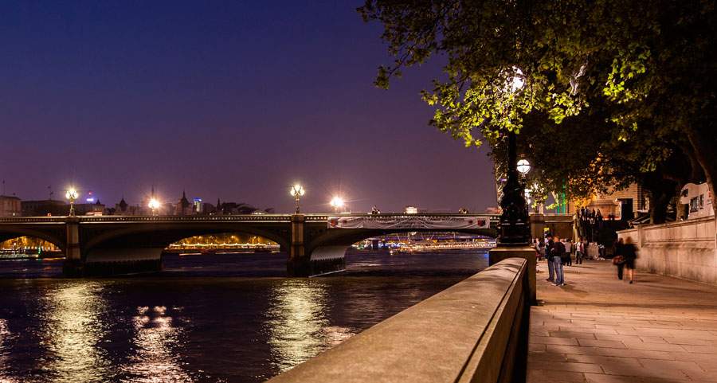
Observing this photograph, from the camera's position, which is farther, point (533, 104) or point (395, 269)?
point (395, 269)

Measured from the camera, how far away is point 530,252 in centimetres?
1299

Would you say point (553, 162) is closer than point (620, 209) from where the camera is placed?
Yes

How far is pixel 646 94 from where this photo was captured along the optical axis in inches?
448

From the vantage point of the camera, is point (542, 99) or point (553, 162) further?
point (553, 162)

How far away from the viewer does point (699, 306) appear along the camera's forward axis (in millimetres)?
12938

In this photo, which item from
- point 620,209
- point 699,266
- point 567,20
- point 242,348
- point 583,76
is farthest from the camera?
point 620,209

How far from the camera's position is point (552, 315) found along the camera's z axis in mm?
11516

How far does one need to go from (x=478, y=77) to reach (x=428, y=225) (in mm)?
52258

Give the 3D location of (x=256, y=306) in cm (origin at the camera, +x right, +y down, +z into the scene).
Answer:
(-621, 701, 3703)

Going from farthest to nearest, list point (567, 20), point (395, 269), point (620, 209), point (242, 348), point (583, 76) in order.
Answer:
point (395, 269) > point (620, 209) > point (242, 348) > point (583, 76) > point (567, 20)

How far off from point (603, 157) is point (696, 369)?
1082 inches

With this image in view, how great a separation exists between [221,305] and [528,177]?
20.6m

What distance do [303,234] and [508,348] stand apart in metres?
57.3

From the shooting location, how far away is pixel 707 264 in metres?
19.2

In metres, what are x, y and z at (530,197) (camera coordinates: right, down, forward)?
(12.09, 0.45, 42.78)

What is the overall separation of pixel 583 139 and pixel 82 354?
77.4ft

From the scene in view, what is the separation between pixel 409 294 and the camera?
4256cm

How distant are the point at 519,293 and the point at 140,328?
24644mm

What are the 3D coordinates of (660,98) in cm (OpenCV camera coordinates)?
(734, -227, 1486)

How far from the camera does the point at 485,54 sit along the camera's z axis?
11.2 metres

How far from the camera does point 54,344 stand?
25.9 metres

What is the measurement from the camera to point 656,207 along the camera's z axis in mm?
37500
